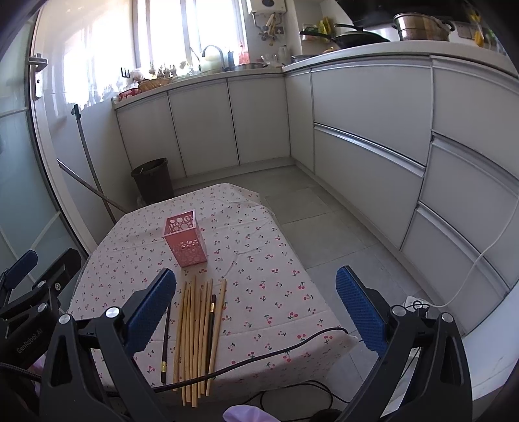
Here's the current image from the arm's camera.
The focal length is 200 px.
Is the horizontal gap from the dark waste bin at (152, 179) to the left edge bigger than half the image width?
No
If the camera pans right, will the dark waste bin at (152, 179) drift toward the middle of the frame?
No
